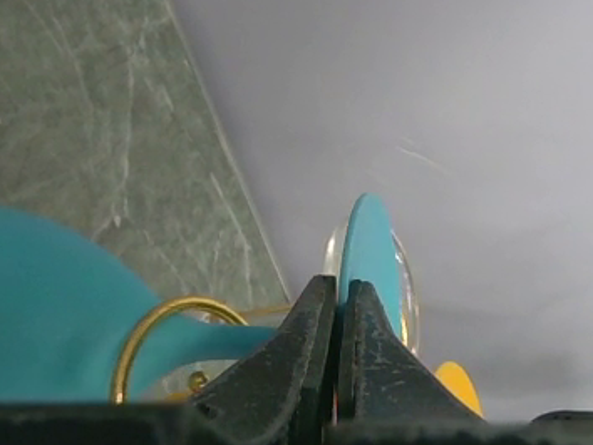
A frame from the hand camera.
Depth order question: does the spot at pixel (568, 49) come after the spot at pixel (181, 22) going away from the camera? (Y/N) -> N.
how far away is the spot at pixel (56, 173) from the camera in this shot
A rough figure will do. Reply in plain English. -> From the viewpoint of this photo, the spot at pixel (56, 173) is 57 centimeters away.
At what distance from the camera does the spot at pixel (210, 159) appear? A rough figure will do. Reply in plain English. -> The depth of the spot at pixel (210, 159) is 76 centimeters.
Relative to the camera, is the spot at pixel (14, 99) nearer than the spot at pixel (433, 221)? (Y/N) -> Y.
